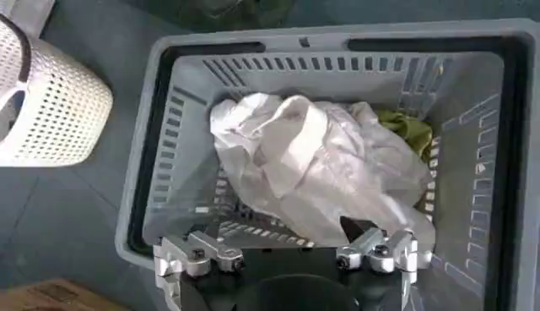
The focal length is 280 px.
the grey basket seen at [160, 170] distance from lens: 39.6 cm
point [27, 22] depth from viewpoint: 86.7 cm
point [424, 64] depth value: 29.4 cm
depth reading for point [202, 68]: 41.2 cm
camera range to point [86, 275]: 69.4 cm
far object point [32, 15] vs point [175, 197]: point [32, 15]
point [223, 211] depth estimate: 51.8 cm
